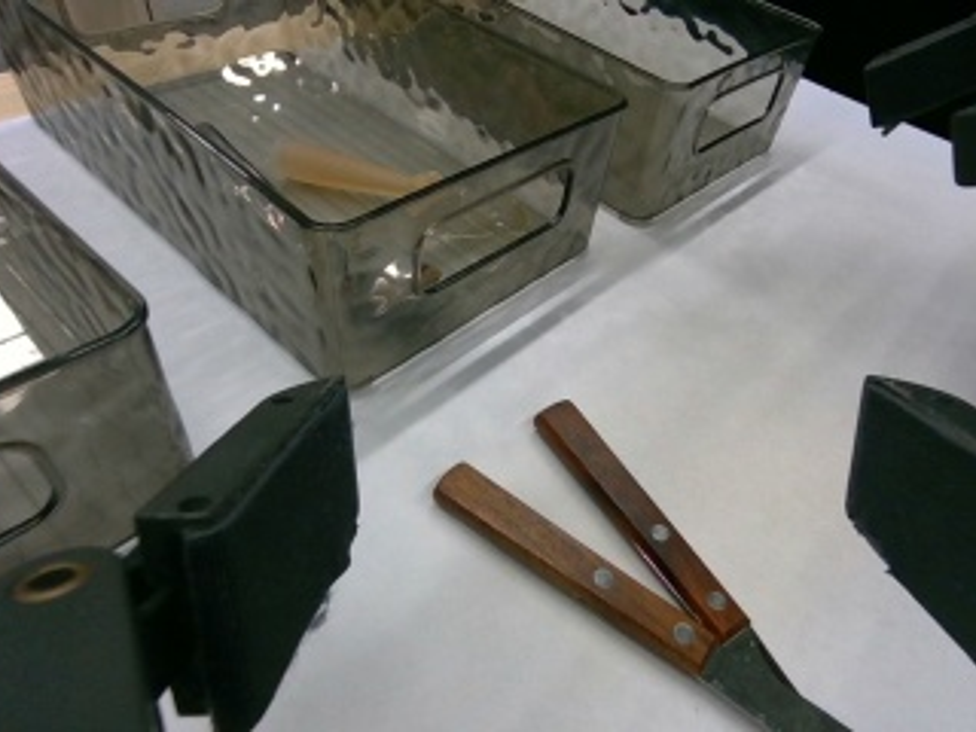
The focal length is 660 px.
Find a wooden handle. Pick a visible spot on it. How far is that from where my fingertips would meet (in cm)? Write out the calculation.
Where the fingertips would meet: at (608, 410), depth ≈ 11.4 cm
Wooden handle: at (474, 498), depth ≈ 21.3 cm
Ahead = object depth − fingertip depth = 21.3 − 11.4 = 9.9 cm
Right of the fingertips ≈ -3.4 cm
Down from the fingertips ≈ 3.5 cm
Straight-line distance = √(ahead² + right² + down²) = √(9.9² + (-3.4)² + 3.5²) = 11.0 cm
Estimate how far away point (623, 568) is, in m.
0.21
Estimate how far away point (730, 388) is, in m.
0.28
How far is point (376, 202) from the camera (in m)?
0.32
